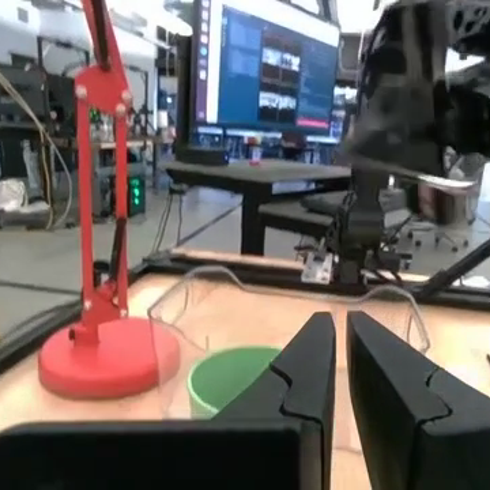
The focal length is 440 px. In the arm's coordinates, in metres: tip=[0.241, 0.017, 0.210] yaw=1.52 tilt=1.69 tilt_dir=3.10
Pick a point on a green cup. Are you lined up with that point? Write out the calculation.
Green cup: pixel (227, 372)
Going straight down, the gripper lands: below the picture
Error right in the picture: about -0.049 m
Error up in the picture: about 0.171 m
Picture right, in the arm's axes = (cos(yaw), sin(yaw)) = (cos(1.52), sin(1.52)) = (0.051, 0.999)
Picture up, in the arm's axes = (-sin(yaw), cos(yaw)) = (-0.999, 0.051)
Move = error right * picture right + error up * picture up = -0.049 * (0.051, 0.999) + 0.171 * (-0.999, 0.051) = (-0.173, -0.040) m
Target = tip + move = (0.241, 0.017) + (-0.173, -0.040) = (0.068, -0.023) m
Length of the move = sqrt((-0.173)^2 + (-0.040)^2) = 0.178 m
Lined up (within 0.02 m)? 0.178 >= 0.02, so no
